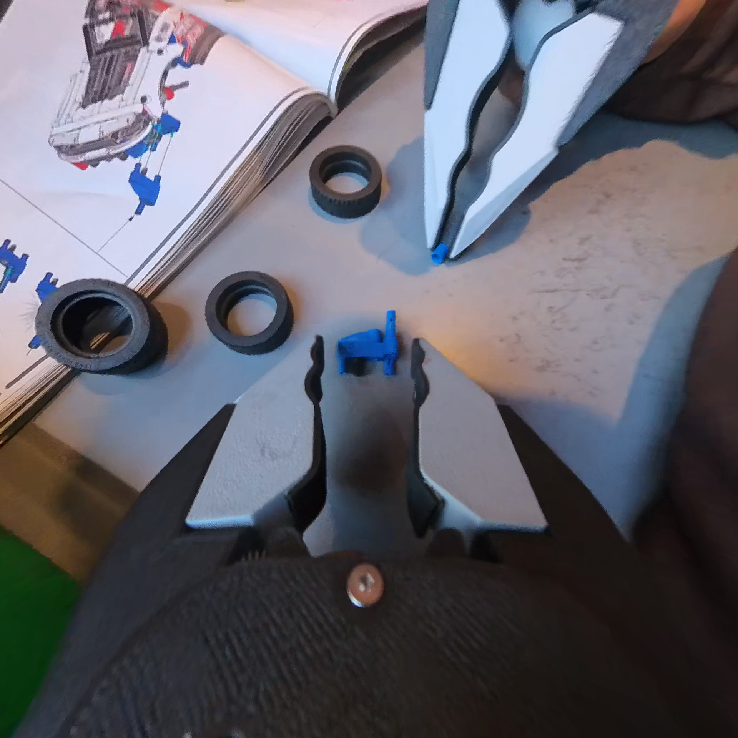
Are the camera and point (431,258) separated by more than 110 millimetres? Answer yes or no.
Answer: Yes
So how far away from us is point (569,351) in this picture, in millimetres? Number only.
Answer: 170
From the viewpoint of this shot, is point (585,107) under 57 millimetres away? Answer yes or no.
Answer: No
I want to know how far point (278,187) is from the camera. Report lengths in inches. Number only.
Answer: 7.6
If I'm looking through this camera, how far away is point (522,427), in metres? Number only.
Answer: 0.085
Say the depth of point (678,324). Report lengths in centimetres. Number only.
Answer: 17.6
